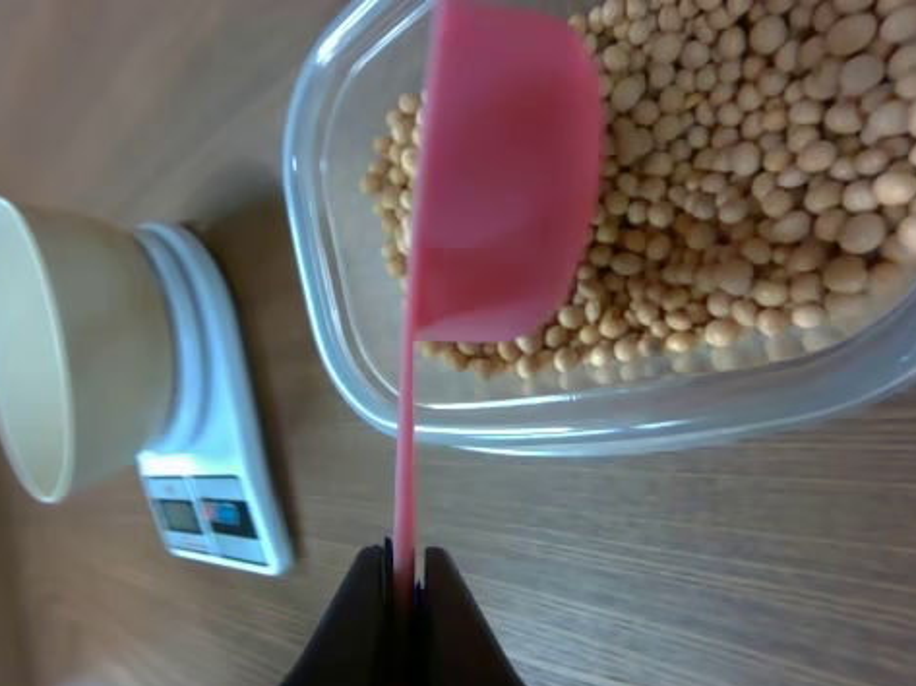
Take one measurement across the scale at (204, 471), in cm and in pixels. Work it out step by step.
Real size: about 21.4 cm
Edge pixels: (147, 223), (228, 566)
Size in pixels = sqrt((228 - 147)^2 + (566 - 223)^2) = 352 px
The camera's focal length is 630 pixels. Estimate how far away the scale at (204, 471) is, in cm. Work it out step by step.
Depth = focal length * real size / size in pixels = 630 * 21.4 / 352 = 38.3 cm
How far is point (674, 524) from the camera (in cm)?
19.4
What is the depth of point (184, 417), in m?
0.352
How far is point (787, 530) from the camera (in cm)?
17.2
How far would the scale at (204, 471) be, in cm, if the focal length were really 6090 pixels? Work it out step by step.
Depth = focal length * real size / size in pixels = 6090 * 21.4 / 352 = 370.2 cm
